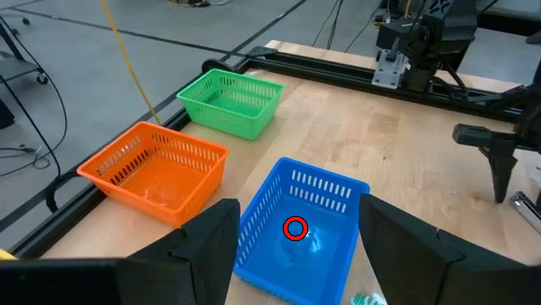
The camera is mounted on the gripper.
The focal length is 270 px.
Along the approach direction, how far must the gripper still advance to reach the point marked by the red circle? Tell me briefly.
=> Looks like 0.184 metres.
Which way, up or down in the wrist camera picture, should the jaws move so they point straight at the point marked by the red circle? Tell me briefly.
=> Should be down.
